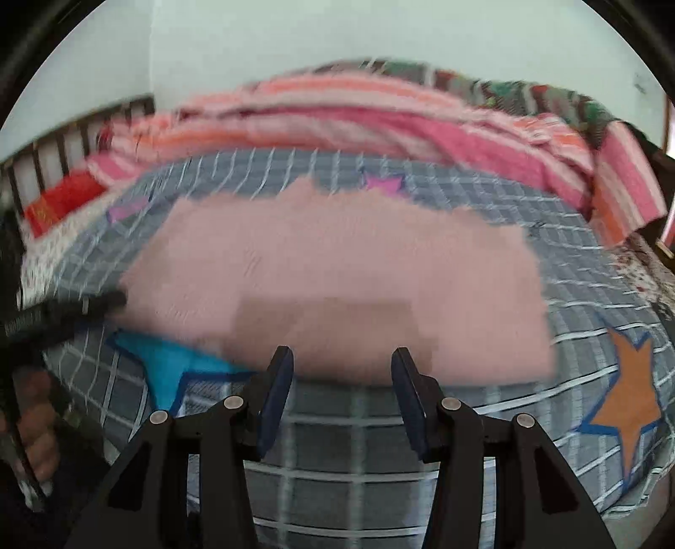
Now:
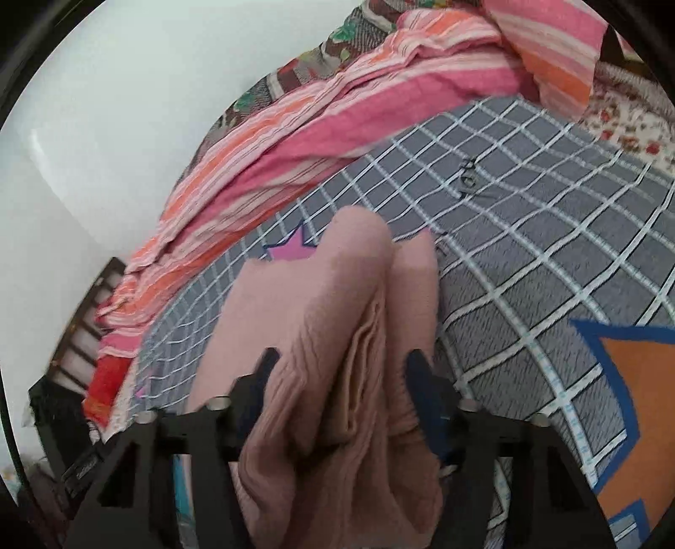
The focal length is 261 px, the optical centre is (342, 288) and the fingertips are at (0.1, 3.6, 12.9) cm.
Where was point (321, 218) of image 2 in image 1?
[421, 184]
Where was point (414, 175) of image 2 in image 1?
[501, 207]
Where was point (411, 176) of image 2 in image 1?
[499, 205]
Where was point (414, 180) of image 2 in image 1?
[500, 209]
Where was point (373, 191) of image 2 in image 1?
[471, 195]
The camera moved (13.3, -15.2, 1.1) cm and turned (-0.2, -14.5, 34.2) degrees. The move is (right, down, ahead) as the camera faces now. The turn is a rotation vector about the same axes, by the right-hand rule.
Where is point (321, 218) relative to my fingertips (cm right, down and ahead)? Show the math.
In image 1: (421, 184)
Lens distortion: small
Corrected for the turn = (421, 184) rotated by (0.2, 14.5, -34.2) degrees = (414, 126)
Parallax in x = 414 - 321 = 93 px
Pixels from centre = 414 - 342 = 72 px
Depth = (focal length * move right - pixels from centre * move ahead) / parallax = (261 * 13.3 - 72 * 1.1) / 93 = (3471.3 - 79.2) / 93 = 3392.1 / 93 = 36.5 cm
Right of the camera = (x - centre x) * depth / focal length = (321 - 342) * 36.5 / 261 = -2.9 cm
Down from the camera = (y - centre y) * depth / focal length = (218 - 288) * 36.5 / 261 = -9.8 cm
From the fingertips = (right, down, depth) - fingertips = (-2.9, -9.8, 36.5) - (0.1, 3.6, 12.9) = (-3.0, -13.4, 23.6) cm
Would closing now pinch that exact spot? no
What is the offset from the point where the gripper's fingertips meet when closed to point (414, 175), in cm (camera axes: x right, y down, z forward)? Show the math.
In image 1: (501, 207)
Lens distortion: too large to triangulate
Depth: about 28.0 cm
Right of the camera: about 8.6 cm
Down from the camera: about -13.3 cm
From the fingertips = (right, down, depth) - fingertips = (8.6, -13.3, 28.0) - (0.1, 3.6, 12.9) = (8.5, -16.9, 15.1) cm
Would closing now pinch that exact spot? no
